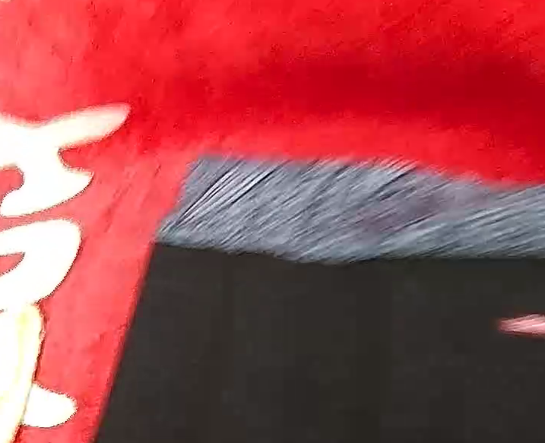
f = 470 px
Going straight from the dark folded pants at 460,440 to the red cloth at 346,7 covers 161 mm.
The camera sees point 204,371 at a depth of 161 mm.
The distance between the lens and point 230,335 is 165 mm.
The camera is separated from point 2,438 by 186 mm.
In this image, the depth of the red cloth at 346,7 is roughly 172 mm.
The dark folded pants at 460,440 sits 120 mm from the camera.
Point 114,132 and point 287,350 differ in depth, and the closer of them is point 287,350.
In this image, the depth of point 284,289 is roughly 168 mm.
